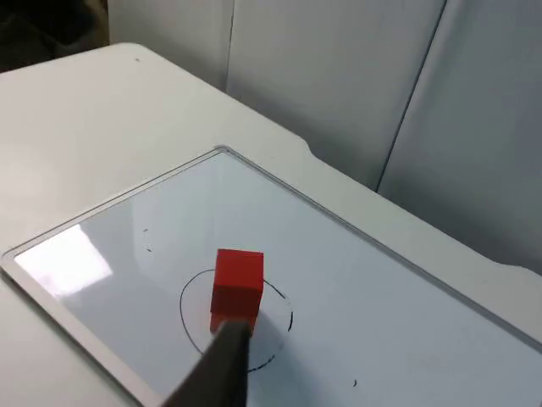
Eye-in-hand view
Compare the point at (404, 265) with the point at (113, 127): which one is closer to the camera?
The point at (404, 265).

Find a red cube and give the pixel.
(237, 275)

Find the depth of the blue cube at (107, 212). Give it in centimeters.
Not in frame.

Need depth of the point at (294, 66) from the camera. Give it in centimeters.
92.7cm.

